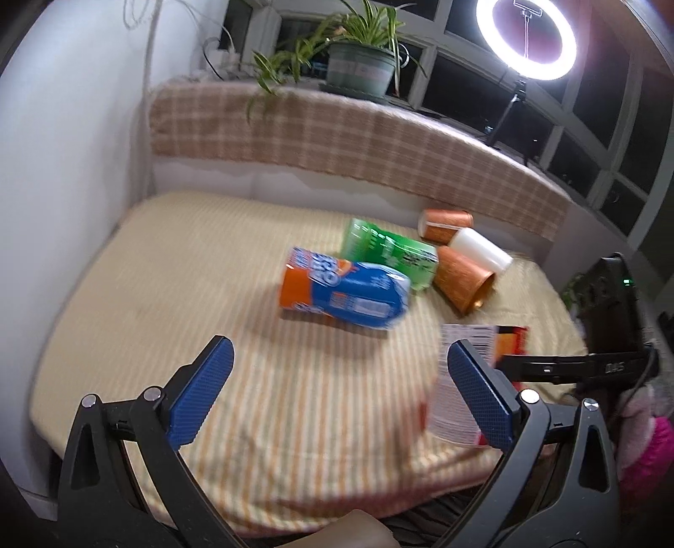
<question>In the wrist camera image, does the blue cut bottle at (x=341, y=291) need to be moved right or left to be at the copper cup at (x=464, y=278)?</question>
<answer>right</answer>
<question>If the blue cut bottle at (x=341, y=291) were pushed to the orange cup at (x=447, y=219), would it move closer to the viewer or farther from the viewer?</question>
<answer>farther</answer>
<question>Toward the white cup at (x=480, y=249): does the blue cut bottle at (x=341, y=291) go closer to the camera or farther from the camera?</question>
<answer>farther</answer>
